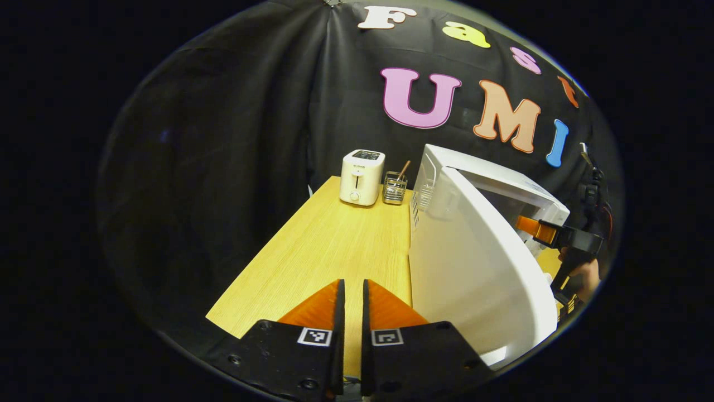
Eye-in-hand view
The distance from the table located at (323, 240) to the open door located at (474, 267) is 34.2 cm.
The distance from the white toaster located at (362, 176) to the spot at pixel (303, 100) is 46.0 cm.
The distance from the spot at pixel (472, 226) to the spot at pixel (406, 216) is 40.9 cm.
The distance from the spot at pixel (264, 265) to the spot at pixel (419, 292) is 30.2 cm.
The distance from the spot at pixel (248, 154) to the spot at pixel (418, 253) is 53.3 cm.
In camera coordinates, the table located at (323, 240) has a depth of 41.3 cm.
